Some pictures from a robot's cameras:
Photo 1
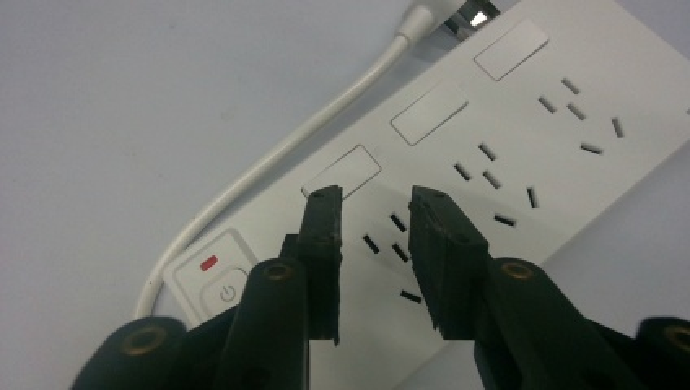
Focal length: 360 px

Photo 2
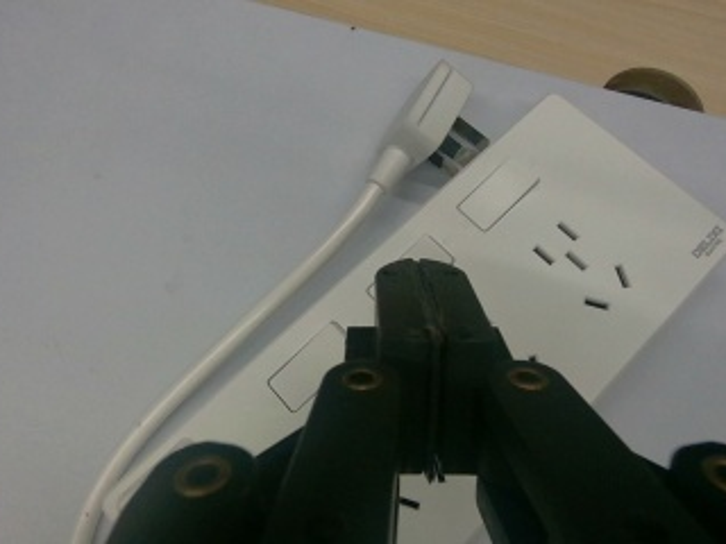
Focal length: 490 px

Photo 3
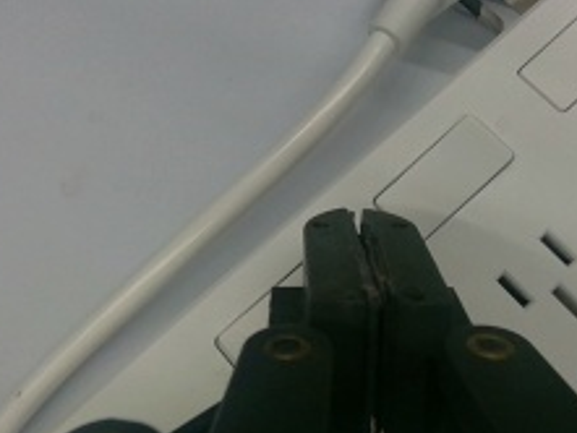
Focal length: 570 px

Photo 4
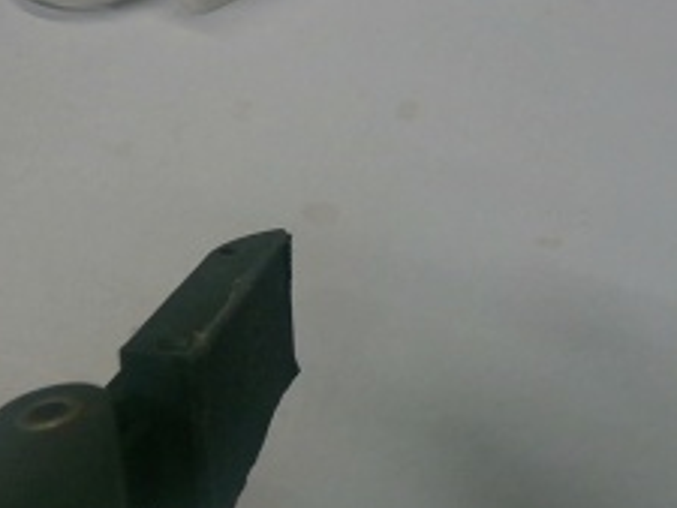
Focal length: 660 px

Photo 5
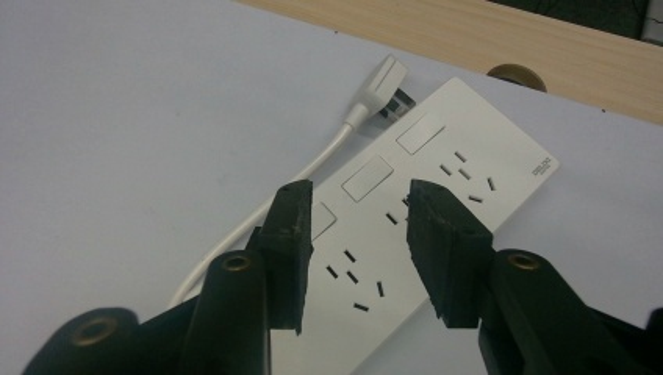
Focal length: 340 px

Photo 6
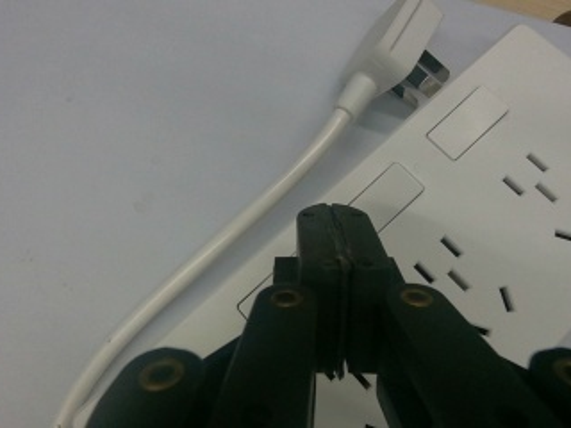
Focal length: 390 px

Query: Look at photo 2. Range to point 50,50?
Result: Approx. 23.9 centimetres
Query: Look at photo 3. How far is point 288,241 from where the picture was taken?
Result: Approx. 12.0 centimetres
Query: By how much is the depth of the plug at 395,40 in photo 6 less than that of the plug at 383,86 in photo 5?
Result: 7.1 centimetres
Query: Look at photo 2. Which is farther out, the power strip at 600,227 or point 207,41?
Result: Point 207,41
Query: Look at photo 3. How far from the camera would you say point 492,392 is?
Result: Approx. 6.2 centimetres
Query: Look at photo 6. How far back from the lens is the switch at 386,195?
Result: Approx. 13.1 centimetres
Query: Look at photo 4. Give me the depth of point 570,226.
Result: Approx. 16.1 centimetres
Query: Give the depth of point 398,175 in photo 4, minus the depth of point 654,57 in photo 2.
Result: -6.1 centimetres
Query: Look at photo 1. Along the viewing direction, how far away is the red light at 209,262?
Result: Approx. 13.1 centimetres
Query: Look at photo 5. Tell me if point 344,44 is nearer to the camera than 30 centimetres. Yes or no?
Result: Yes
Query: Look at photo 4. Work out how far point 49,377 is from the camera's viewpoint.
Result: Approx. 15.6 centimetres
